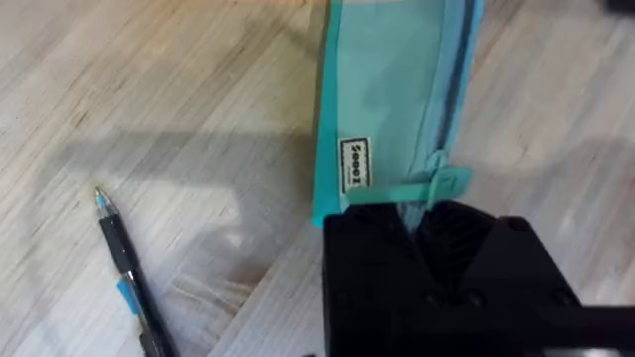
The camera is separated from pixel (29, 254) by 8.0 inches.
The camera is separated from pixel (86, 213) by 8.3 inches.
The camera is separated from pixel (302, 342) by 9.6 inches.
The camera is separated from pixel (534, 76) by 12.3 inches.
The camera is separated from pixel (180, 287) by 8.8 inches.
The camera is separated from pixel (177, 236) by 8.9 inches.
